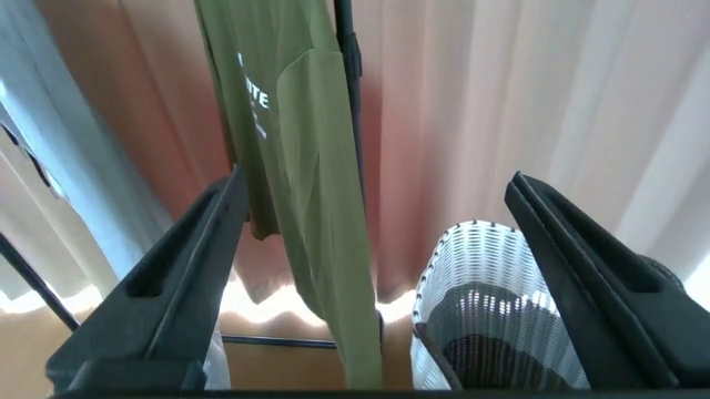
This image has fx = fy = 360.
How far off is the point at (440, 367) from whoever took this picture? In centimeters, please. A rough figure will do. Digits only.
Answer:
45
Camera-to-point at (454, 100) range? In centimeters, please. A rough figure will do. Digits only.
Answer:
68
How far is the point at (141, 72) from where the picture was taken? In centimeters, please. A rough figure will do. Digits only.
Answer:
64
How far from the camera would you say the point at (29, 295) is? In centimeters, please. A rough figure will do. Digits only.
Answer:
106
